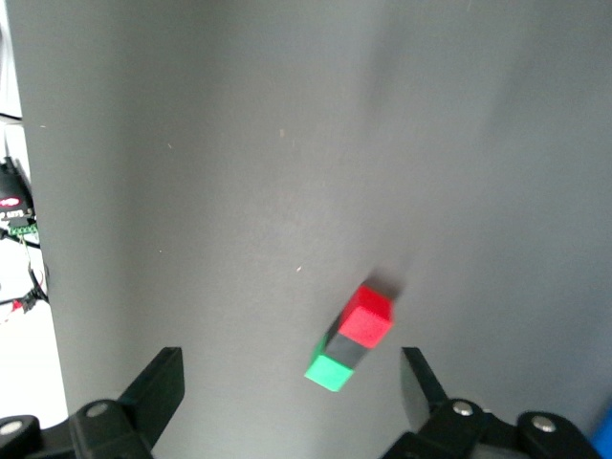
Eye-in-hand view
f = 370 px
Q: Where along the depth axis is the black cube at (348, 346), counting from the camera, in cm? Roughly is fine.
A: ~35 cm
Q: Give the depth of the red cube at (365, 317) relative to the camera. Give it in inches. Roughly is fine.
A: ~13 in
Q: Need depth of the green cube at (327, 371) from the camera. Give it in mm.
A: ~364 mm
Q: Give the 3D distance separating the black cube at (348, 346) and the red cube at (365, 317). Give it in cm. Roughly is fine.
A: ~4 cm
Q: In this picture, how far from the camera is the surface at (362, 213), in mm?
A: ~329 mm
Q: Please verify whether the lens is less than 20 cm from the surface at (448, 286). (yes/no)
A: no
